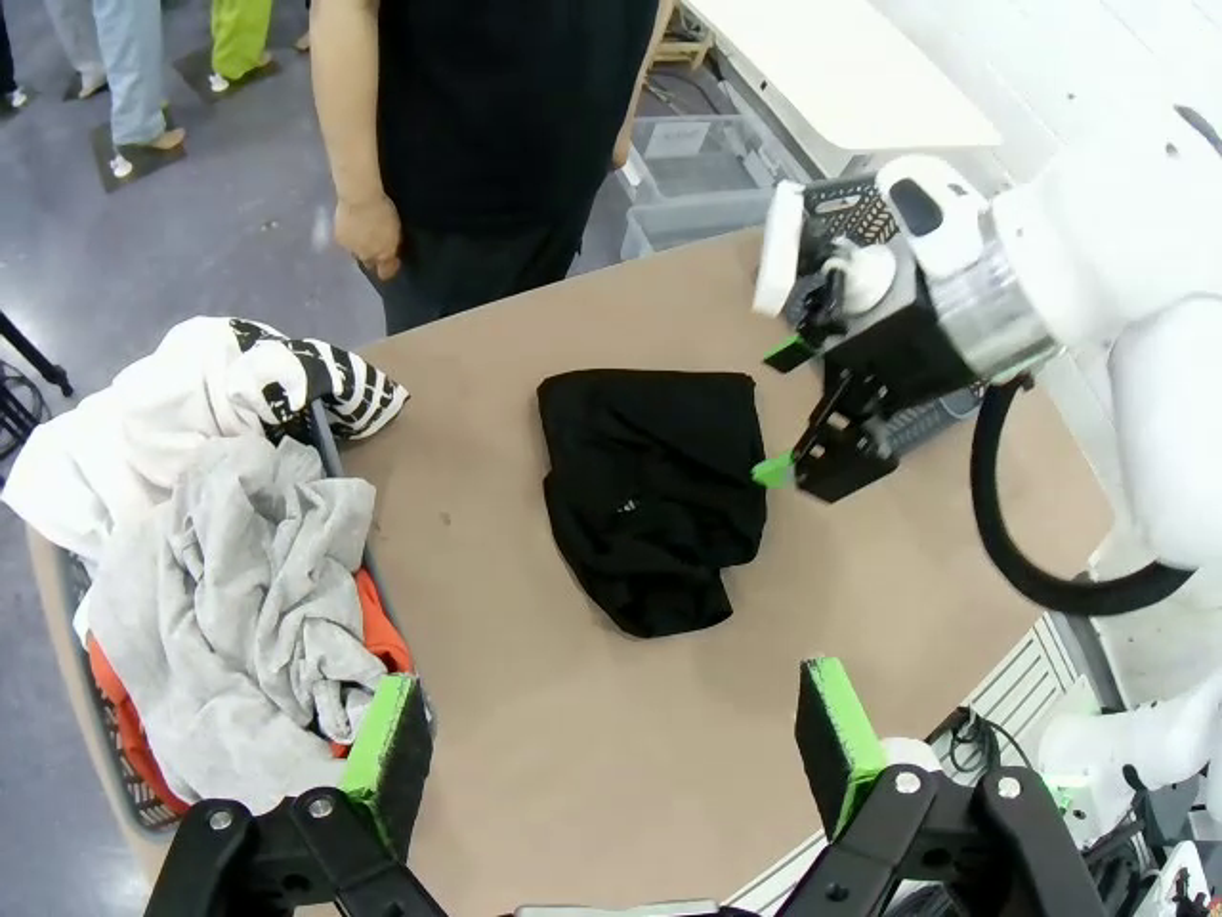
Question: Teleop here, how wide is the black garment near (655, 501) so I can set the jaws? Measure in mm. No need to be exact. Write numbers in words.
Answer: one hundred ninety-seven millimetres

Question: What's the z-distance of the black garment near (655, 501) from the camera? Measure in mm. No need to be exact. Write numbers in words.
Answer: five hundred seventy-five millimetres

